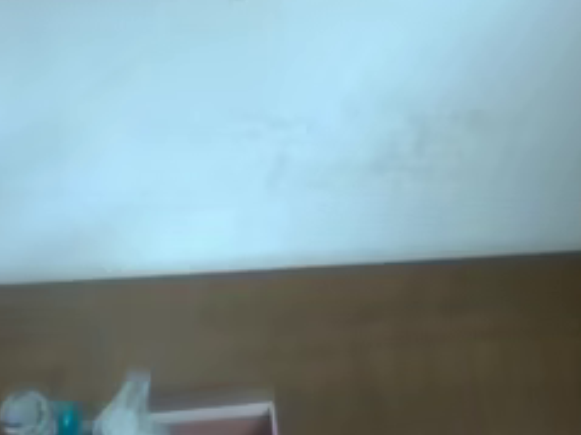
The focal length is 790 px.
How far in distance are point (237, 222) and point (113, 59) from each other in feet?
0.727

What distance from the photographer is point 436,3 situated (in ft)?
2.057

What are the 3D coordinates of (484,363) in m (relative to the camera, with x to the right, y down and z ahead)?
(0.180, 0.134, 0.740)

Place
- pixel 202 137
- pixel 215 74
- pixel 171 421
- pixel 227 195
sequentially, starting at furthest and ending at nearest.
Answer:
pixel 227 195 → pixel 202 137 → pixel 215 74 → pixel 171 421

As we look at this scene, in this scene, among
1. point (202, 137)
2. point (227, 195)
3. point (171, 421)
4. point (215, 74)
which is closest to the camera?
point (171, 421)

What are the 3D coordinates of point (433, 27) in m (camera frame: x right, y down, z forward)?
(0.119, -0.158, 0.644)

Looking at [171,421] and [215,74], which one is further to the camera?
[215,74]

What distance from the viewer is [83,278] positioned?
2.768 feet

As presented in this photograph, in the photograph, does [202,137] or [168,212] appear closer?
[202,137]

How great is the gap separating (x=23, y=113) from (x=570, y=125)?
0.497 metres

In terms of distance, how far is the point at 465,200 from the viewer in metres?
0.793

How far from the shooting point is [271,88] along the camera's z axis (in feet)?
2.239

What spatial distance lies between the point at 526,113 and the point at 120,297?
0.436 m

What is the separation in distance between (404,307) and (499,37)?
0.925 feet

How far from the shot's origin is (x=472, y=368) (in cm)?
73.6

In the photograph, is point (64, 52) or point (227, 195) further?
point (227, 195)

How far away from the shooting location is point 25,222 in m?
0.788

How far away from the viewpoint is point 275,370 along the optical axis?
0.742m

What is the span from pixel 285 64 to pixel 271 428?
11.60 inches

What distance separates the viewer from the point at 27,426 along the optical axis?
1.726ft

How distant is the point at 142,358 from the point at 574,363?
40.1cm

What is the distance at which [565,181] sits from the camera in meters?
0.780

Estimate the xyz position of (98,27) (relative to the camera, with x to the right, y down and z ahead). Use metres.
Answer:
(-0.155, -0.154, 0.631)
